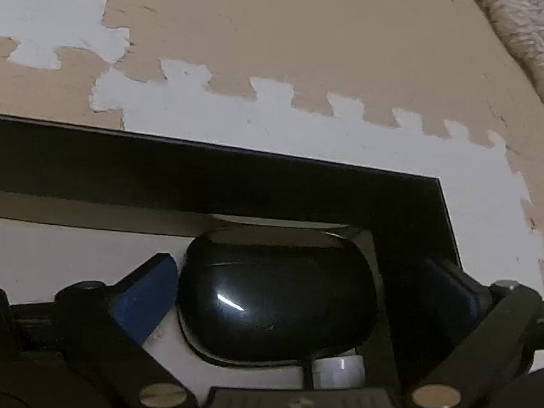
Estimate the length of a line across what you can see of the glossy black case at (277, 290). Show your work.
Actual span ≈ 4.9 cm
Opposite edges: (277, 226), (277, 364)
Apparent span = 364 - 226 = 138 px
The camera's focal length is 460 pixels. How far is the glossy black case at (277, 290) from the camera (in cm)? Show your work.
Distance = focal length · actual span / apparent span = 460 · 4.9 / 138 = 16.3 cm
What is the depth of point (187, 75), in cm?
22.3
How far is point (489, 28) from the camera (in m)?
0.43
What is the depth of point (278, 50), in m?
0.26
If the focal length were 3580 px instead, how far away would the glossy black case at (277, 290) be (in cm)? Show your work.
Distance = focal length · actual span / apparent span = 3580 · 4.9 / 138 = 127.1 cm
